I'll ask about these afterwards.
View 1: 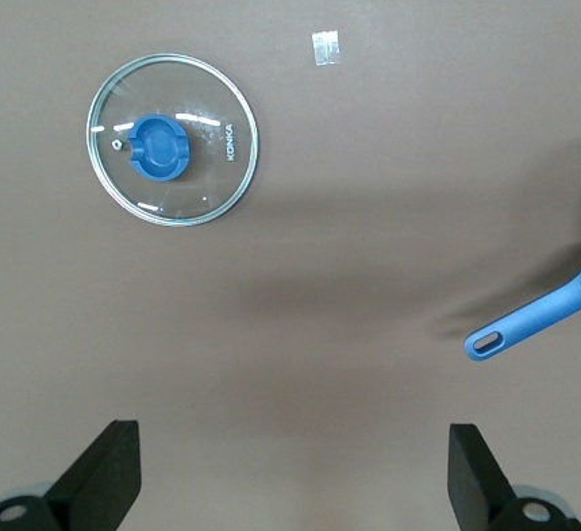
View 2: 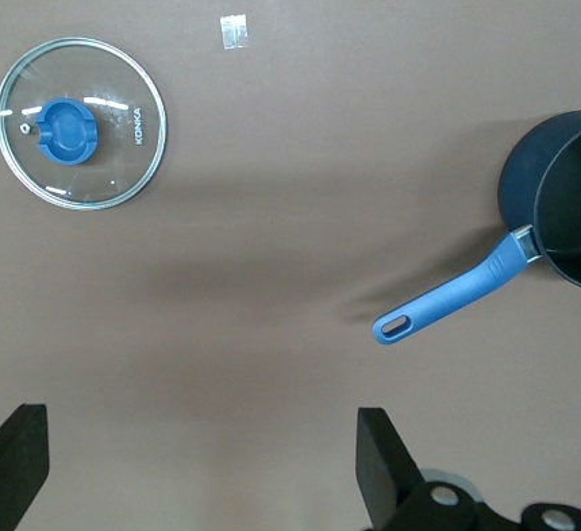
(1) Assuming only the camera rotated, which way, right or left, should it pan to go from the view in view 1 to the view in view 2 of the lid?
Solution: right
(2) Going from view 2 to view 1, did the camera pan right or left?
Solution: left
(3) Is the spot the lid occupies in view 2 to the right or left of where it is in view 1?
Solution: left
